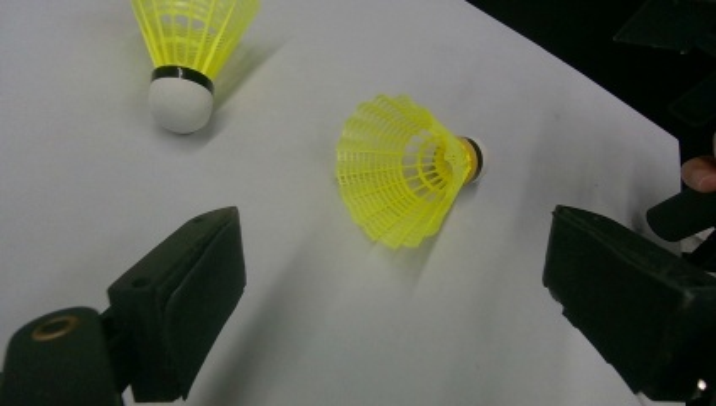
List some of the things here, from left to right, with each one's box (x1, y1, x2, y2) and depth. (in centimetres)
1. yellow shuttlecock: [132, 0, 260, 134]; 16.0 cm
2. yellow shuttlecock: [336, 95, 485, 249]; 18.9 cm

